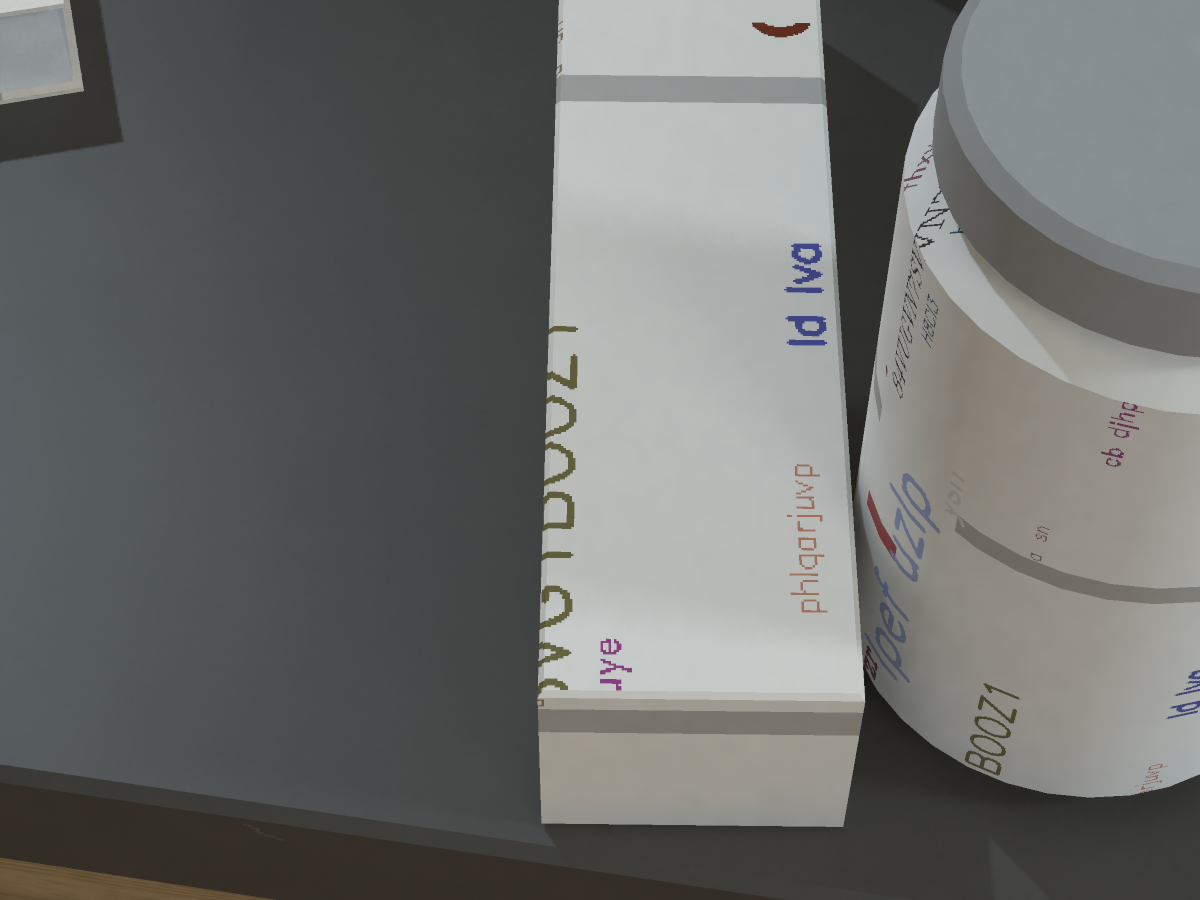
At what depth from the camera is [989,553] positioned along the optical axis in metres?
0.320

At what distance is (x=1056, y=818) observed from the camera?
361mm

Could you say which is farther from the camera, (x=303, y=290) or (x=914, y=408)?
(x=303, y=290)

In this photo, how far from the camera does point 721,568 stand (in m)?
0.343

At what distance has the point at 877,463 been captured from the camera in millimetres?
339

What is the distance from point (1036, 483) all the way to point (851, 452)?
3.95 inches

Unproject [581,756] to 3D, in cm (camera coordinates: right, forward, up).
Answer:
(-0.3, 34.4, -4.4)

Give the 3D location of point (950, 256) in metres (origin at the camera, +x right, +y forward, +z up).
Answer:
(0.043, 0.296, 0.024)

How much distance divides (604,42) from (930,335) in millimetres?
124

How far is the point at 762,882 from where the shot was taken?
35.5 cm

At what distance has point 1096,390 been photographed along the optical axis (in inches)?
11.25

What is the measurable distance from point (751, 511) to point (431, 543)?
65 mm

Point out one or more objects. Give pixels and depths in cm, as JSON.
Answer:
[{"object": "box", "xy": [695, 427], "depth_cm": 35.8}]

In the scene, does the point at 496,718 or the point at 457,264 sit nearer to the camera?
the point at 496,718

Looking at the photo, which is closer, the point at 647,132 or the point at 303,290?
the point at 647,132

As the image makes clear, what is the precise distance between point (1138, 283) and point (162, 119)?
23.0 centimetres

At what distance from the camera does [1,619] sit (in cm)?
38.2

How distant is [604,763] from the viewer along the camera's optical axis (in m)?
0.345
